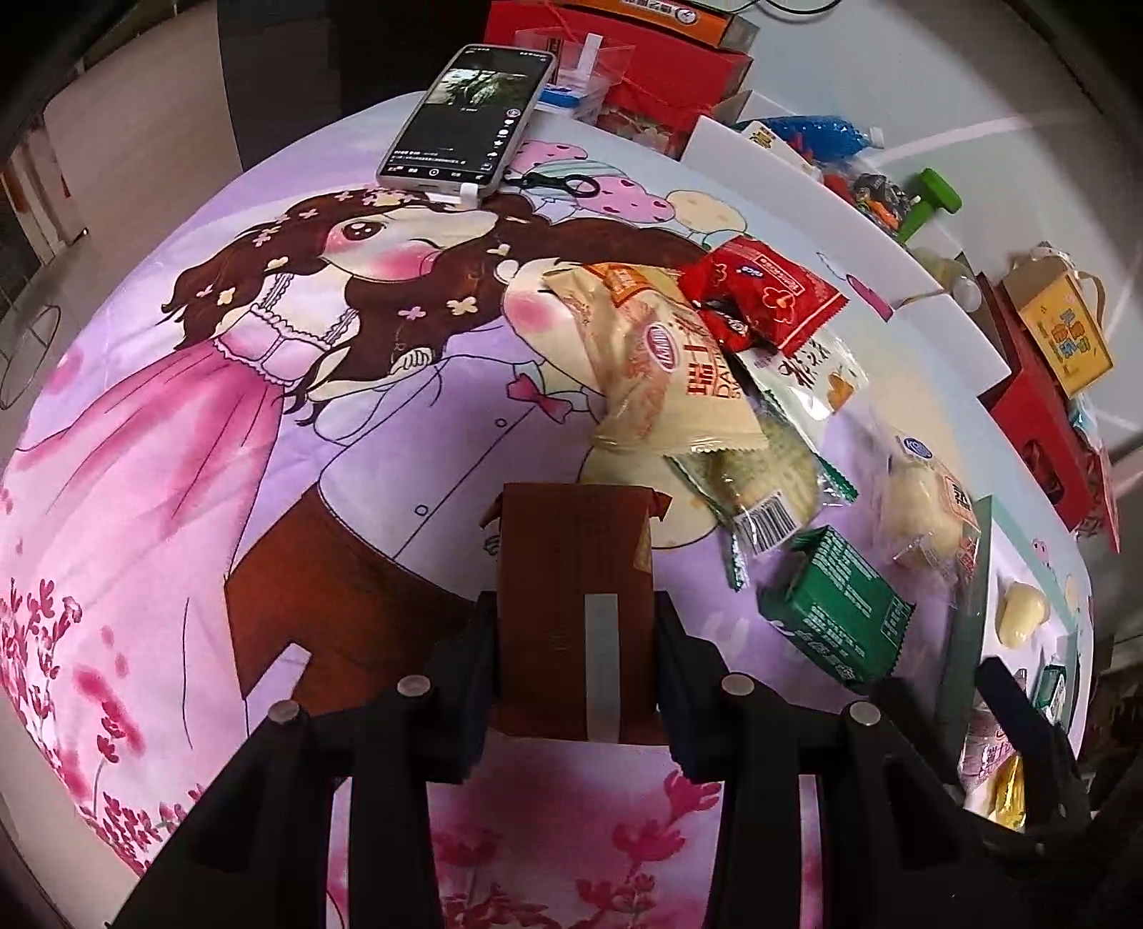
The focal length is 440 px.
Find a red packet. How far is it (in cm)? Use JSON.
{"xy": [784, 301], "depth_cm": 17.2}
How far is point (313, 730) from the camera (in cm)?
6.4
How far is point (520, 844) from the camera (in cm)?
11.6
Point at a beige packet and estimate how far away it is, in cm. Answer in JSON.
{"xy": [669, 385], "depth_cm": 14.0}
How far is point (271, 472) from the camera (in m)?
0.142
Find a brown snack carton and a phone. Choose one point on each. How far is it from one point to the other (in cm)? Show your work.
Brown snack carton: pixel (577, 592), depth ≈ 10.6 cm
Phone: pixel (462, 136), depth ≈ 20.1 cm
Difference in the image plane ≈ 25.4 cm
Depth difference = 20.1 - 10.6 = 9.5 cm
Straight-line distance = √(difference in the image plane² + depth difference²) = √(25.4² + 9.5²) = 27.1 cm
